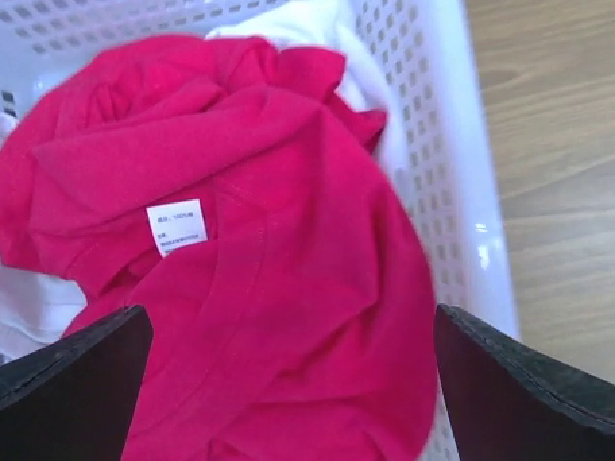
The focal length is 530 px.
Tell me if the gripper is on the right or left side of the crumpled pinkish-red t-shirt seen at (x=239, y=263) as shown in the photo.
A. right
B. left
A
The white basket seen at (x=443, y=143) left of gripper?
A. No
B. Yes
A
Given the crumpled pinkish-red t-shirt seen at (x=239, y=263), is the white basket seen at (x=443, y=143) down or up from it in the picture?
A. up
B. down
A
